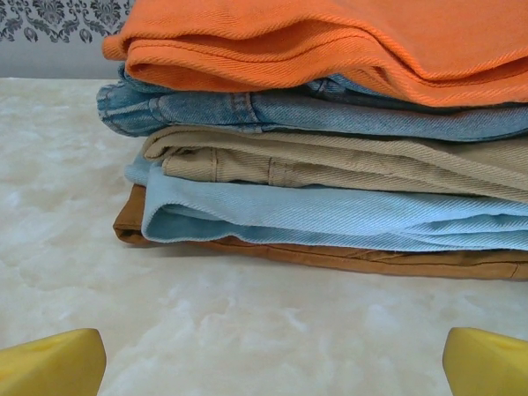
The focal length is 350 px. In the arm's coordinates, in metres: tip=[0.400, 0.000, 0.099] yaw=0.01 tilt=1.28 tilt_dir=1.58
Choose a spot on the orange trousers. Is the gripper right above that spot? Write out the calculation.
Orange trousers: pixel (344, 39)
Spot straight below the gripper: below the picture
Gap right in the picture ≈ 0.030 m
Gap up in the picture ≈ 0.126 m
Picture right, in the arm's axes = (cos(yaw), sin(yaw)) = (cos(0.01), sin(0.01)) = (1.000, 0.010)
Picture up, in the arm's axes = (-sin(yaw), cos(yaw)) = (-0.010, 1.000)
Move = gap right × picture right + gap up × picture up = 0.030 × (1.000, 0.010) + 0.126 × (-0.010, 1.000) = (0.029, 0.126) m
New position = tip + move = (0.400, 0.000) + (0.029, 0.126) = (0.429, 0.126) m
Length of the move = √(0.029² + 0.126²) = 0.129 m
Lined up (within 0.02 m)? 0.129 ≥ 0.02, so no
